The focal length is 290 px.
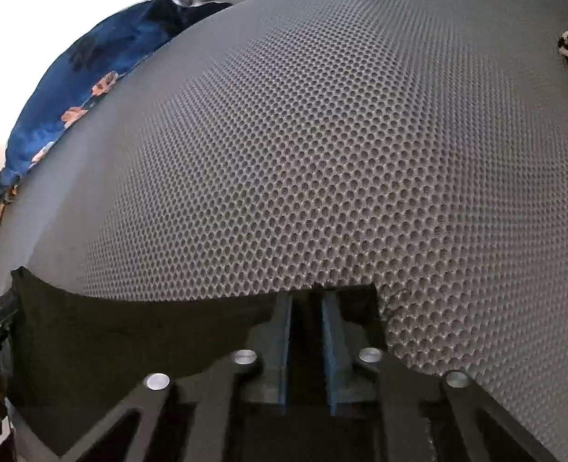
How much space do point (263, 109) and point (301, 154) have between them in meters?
0.049

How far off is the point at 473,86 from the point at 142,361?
0.900 ft

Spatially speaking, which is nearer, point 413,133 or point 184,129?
point 413,133

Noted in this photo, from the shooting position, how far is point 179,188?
0.187 m

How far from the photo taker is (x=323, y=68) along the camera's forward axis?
172 millimetres

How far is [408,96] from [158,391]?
18.0cm

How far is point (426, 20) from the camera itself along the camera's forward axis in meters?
0.165

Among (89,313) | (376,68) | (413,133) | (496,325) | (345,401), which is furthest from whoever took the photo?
(89,313)

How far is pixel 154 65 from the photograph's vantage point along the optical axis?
28.5 centimetres

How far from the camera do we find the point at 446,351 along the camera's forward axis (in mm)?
103

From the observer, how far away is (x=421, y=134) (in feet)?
0.433

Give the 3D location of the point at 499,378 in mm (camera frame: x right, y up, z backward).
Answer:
(97, -69, -90)

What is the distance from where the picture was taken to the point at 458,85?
140 mm

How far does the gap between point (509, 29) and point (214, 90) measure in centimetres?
26.5

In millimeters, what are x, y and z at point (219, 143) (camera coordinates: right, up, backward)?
(-44, 59, -186)

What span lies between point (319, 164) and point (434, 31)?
0.501ft

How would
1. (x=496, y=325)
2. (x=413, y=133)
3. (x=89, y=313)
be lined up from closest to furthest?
(x=496, y=325), (x=413, y=133), (x=89, y=313)

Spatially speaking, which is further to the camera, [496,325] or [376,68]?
[376,68]

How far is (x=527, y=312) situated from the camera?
9.5 centimetres

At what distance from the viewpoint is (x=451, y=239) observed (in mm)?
114

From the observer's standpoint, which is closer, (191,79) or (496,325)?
(496,325)

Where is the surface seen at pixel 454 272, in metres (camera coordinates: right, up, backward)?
(0.075, -0.019, -0.110)

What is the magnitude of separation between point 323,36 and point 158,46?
0.243 metres
